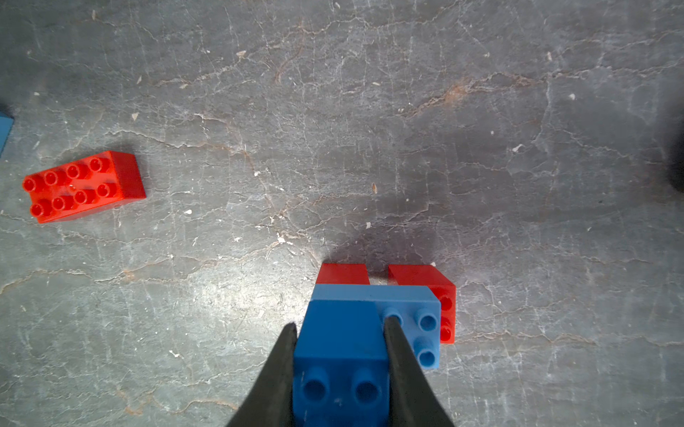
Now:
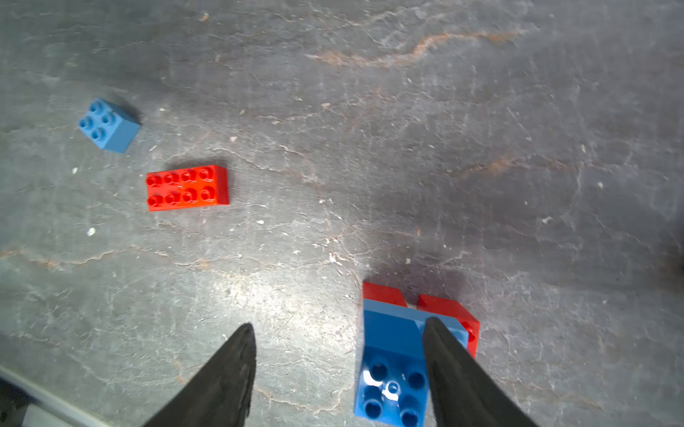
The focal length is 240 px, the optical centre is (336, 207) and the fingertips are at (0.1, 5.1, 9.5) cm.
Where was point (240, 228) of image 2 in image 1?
[165, 224]
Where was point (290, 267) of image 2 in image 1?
[233, 258]
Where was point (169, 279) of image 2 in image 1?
[92, 300]
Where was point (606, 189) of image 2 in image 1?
[579, 101]
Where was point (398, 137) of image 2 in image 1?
[335, 79]
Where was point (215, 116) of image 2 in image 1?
[106, 90]
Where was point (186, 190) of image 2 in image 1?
[79, 189]
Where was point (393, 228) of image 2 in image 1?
[346, 190]
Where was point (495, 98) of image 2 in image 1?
[442, 11]
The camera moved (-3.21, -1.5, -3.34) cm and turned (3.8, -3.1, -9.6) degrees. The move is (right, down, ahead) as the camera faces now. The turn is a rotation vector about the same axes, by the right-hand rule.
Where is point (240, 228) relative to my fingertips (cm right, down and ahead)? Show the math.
Match in image 1: (165, 224)
Lens distortion: small
Without the rotation = (165, 224) rotated by (-3.8, 3.1, 9.6) degrees = (182, 212)
Parallax in x = 182 - 240 = -58 px
Pixels from centre = 182 - 336 = -154 px
Depth = (focal length * move right - pixels from centre * move ahead) / parallax = (240 * (-3.21) - (-154) * (-3.34)) / (-58) = (-770.4 - 514.36) / (-58) = -1284.76 / (-58) = 22.2 cm
Right of the camera = (x - centre x) * depth / focal length = (240 - 336) * 22.2 / 240 = -8.9 cm
Down from the camera = (y - centre y) * depth / focal length = (228 - 207) * 22.2 / 240 = 1.9 cm
From the fingertips = (right, down, depth) - fingertips = (-8.9, 1.9, 22.2) - (0.1, 5.1, 9.5) = (-9.0, -3.2, 12.7) cm
Between the fingers? no
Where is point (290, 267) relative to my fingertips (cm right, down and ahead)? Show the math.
Match in image 1: (233, 258)
Lens distortion: small
Without the rotation = (233, 258) rotated by (-3.8, 3.1, 9.6) degrees = (238, 257)
Parallax in x = 238 - 290 = -52 px
Pixels from centre = 238 - 336 = -98 px
Depth = (focal length * move right - pixels from centre * move ahead) / parallax = (240 * (-3.21) - (-98) * (-3.34)) / (-52) = (-770.4 - 327.32) / (-52) = -1097.72 / (-52) = 21.1 cm
Right of the camera ≈ -4.1 cm
Down from the camera ≈ 4.9 cm
From the fingertips = (right, down, depth) - fingertips = (-4.1, 4.9, 21.1) - (0.1, 5.1, 9.5) = (-4.2, -0.2, 11.6) cm
Between the fingers? no
